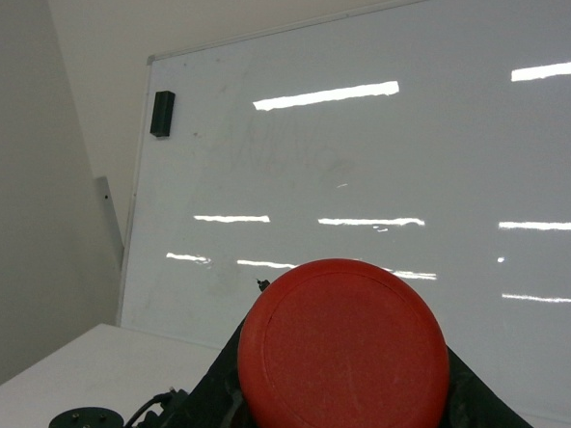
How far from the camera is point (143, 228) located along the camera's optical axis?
3.537 ft

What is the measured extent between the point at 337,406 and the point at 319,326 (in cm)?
1.3

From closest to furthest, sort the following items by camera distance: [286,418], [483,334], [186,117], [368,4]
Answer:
[286,418] → [483,334] → [368,4] → [186,117]

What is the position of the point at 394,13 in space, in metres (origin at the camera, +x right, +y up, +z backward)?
(0.233, 0.428, -0.813)

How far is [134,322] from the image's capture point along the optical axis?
1.046m

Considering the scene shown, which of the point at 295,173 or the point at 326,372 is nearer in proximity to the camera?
the point at 326,372

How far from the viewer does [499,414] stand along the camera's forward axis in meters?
0.059

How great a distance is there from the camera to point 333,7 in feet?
3.087

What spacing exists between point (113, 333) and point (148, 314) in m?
0.102

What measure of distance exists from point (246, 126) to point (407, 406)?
36.85 inches

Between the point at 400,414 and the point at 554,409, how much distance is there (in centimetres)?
73.6

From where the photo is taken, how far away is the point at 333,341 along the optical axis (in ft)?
0.222

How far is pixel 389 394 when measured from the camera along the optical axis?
0.204 ft

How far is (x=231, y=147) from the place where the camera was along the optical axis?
38.10 inches

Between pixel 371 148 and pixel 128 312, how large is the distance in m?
0.781

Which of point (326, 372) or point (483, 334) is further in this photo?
point (483, 334)

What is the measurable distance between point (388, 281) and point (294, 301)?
0.018 m

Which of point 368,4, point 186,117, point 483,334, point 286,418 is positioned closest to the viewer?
point 286,418

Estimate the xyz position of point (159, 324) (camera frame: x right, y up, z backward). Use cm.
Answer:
(-32.9, -29.0, -100.4)

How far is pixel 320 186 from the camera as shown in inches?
33.33

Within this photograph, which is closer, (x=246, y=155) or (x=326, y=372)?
(x=326, y=372)

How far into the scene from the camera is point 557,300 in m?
0.619

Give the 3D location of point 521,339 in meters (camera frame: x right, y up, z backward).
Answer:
(0.400, -0.214, -0.635)
